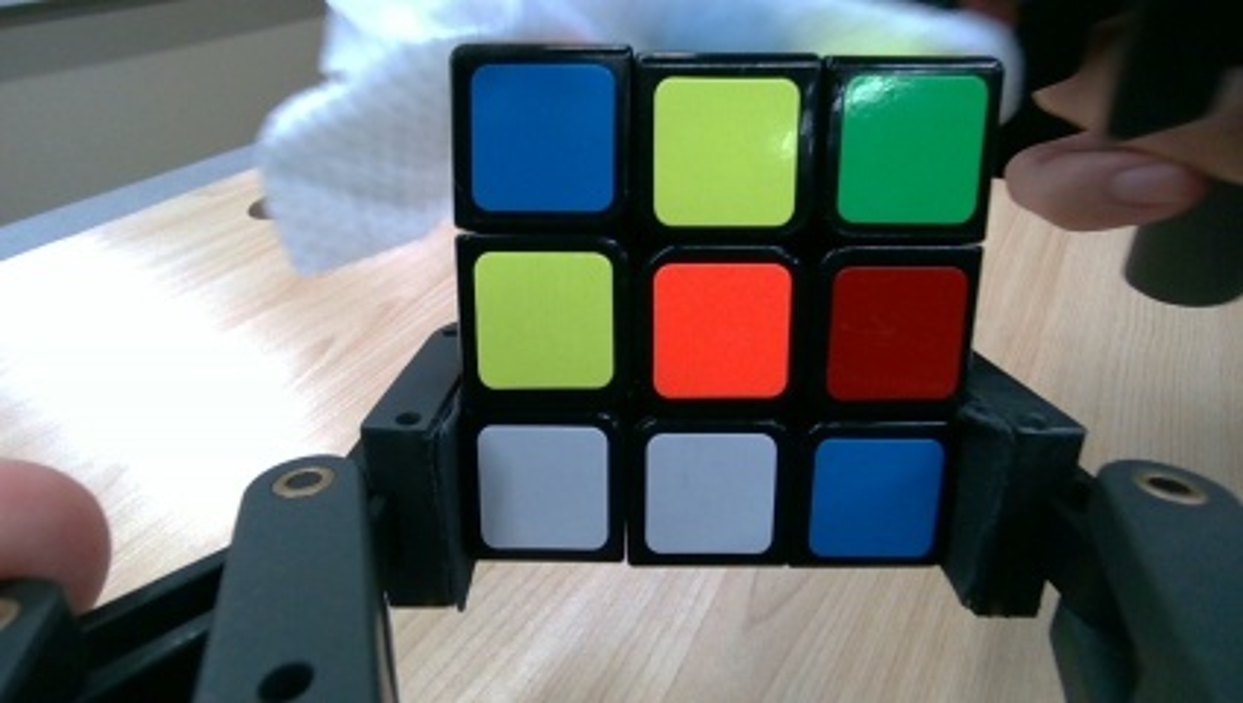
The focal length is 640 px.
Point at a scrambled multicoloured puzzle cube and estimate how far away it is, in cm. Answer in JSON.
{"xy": [722, 206], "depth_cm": 7.1}
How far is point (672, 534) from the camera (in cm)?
7.8
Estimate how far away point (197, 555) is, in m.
0.20
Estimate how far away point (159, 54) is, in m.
1.34
